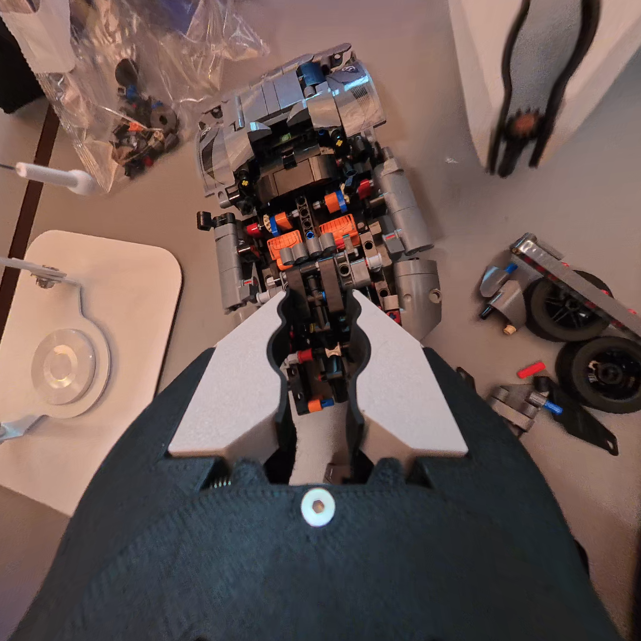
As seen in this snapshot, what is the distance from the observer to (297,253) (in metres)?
0.146

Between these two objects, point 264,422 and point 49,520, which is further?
point 49,520

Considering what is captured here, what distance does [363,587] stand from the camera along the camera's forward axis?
0.040m

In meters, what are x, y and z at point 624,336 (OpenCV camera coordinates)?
(0.183, 0.009, 0.162)

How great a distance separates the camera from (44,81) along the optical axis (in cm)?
21.6

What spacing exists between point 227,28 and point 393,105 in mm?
134

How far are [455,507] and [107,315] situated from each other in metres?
0.276

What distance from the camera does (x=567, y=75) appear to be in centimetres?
9.1

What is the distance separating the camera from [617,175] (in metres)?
0.171

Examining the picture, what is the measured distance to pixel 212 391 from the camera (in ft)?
0.253

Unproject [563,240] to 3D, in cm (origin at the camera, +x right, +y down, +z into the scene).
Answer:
(15.6, -5.1, 17.3)

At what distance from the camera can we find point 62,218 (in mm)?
252

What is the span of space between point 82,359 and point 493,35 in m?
0.310

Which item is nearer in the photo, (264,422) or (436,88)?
(264,422)

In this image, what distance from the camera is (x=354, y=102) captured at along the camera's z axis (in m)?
0.157

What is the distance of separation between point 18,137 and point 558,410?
51.8 centimetres

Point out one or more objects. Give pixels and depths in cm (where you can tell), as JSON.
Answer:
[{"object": "half-built lego car", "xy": [305, 180], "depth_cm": 16.2}, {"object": "clear parts bag", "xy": [139, 114]}]

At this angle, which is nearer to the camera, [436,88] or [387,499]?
[387,499]
